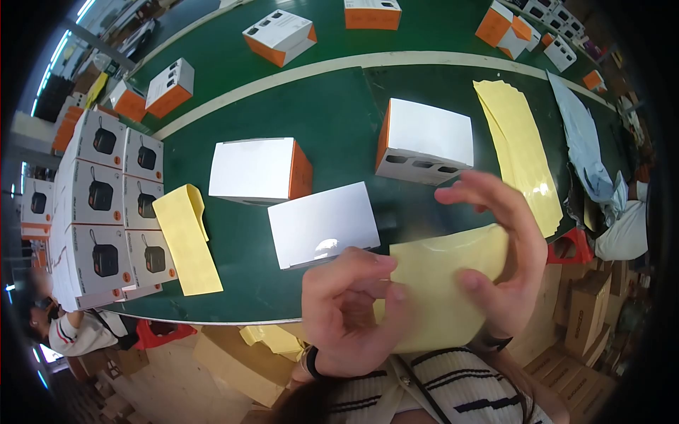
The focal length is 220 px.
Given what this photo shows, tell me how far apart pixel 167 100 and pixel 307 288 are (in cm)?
50.8

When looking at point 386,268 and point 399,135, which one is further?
point 399,135

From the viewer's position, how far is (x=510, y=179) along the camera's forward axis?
289mm

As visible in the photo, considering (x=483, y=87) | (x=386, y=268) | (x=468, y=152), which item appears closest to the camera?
(x=386, y=268)

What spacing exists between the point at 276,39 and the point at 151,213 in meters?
0.391

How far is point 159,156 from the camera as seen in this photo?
339mm

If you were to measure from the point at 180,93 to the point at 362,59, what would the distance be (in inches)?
15.07

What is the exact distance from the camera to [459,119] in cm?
19.2

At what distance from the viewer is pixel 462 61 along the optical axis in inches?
12.02

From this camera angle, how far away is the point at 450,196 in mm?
140

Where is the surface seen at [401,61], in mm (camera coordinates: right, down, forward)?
(131, -290, 316)

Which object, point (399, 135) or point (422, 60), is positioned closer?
point (399, 135)

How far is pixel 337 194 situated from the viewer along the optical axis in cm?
19.7

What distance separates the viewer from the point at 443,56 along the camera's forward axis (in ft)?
1.019

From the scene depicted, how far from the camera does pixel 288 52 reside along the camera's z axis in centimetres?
31.7

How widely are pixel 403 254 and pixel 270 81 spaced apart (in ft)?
1.240

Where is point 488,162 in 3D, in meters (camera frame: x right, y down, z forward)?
(0.275, -0.095, 0.301)

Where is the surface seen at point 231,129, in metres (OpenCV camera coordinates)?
(-0.177, -0.153, 0.336)

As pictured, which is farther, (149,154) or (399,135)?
(149,154)

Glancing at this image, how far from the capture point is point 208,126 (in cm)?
34.0

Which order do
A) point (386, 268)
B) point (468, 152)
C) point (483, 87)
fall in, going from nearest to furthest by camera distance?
1. point (386, 268)
2. point (468, 152)
3. point (483, 87)

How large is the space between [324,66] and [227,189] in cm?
28.7

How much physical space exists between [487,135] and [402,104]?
0.235 meters
